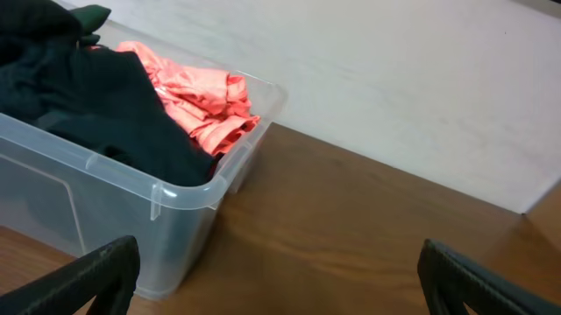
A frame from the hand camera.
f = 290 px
Could you tell me the side and height adjustment to line the gripper up with the pink-orange cloth seen at (x=203, y=93) in mm? A rough figure will do. Reply in plain English.
Answer:
Shift 87 mm to the left and 2 mm up.
How much reach is still needed along the approach axis to get level with the container seen at (x=81, y=200) in mm? A rough figure will do. Reply in plain English.
Answer:
Approximately 90 mm.
Is the container seen at (x=81, y=200) positioned to the left or right of the gripper in this frame? Reply in plain English.
Answer:
Hmm, left.
